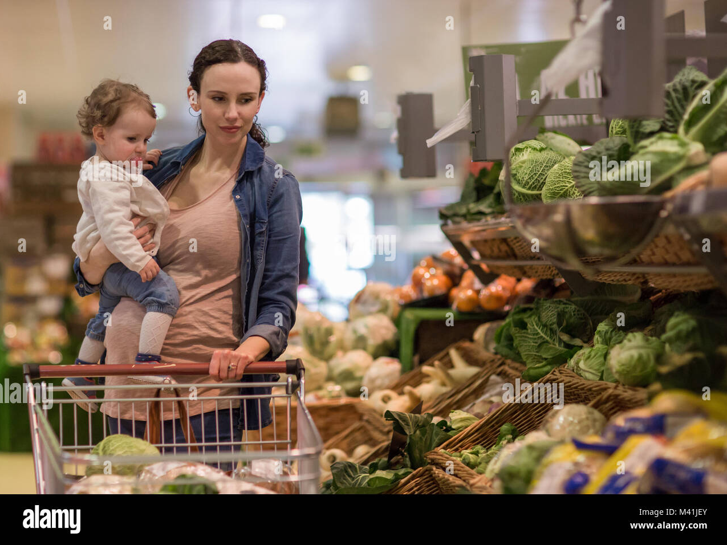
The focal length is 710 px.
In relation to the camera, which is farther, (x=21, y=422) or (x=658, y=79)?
(x=21, y=422)

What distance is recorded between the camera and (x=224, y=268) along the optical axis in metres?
2.05

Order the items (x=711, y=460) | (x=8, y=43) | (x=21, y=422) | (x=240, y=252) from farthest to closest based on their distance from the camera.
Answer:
(x=8, y=43), (x=21, y=422), (x=240, y=252), (x=711, y=460)

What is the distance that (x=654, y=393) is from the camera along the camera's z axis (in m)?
1.47

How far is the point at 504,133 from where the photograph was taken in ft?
6.89

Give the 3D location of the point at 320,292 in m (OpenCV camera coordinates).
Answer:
(-0.68, 0.31, 11.19)

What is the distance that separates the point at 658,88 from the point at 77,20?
6350 millimetres

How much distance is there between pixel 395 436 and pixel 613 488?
1.26 metres

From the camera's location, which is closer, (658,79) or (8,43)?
(658,79)

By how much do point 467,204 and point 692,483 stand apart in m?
2.15

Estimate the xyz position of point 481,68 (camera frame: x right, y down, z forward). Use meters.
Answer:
(0.35, -0.61, 2.13)

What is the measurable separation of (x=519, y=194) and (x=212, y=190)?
1000 mm

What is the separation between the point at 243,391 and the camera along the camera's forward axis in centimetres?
205

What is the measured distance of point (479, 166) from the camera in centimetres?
444

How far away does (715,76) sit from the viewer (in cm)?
199

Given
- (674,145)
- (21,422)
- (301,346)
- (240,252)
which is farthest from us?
(21,422)

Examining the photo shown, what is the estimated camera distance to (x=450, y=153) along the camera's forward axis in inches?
558

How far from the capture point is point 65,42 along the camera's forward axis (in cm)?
710

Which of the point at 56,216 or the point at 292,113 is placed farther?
the point at 292,113

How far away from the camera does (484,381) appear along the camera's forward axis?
2.78m

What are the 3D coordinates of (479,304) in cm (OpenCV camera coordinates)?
(59, 16, 362)

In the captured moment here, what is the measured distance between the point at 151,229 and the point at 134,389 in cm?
45

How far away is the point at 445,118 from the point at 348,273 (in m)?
4.66
